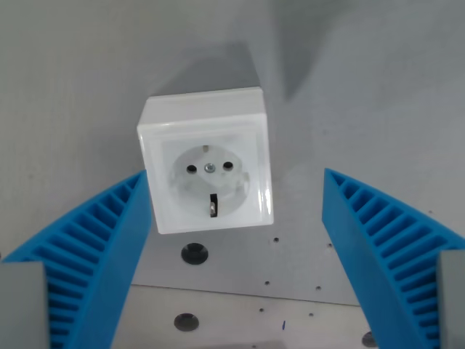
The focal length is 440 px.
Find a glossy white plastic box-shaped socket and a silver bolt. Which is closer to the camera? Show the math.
Glossy white plastic box-shaped socket: at (204, 139), depth ~ 20.5 cm
Silver bolt: at (208, 167), depth ~ 23.0 cm
Comparison: 20.5 < 23.0
Closer to the camera: glossy white plastic box-shaped socket
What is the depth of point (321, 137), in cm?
25.8
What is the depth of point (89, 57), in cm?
23.5
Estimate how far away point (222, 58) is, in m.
0.237
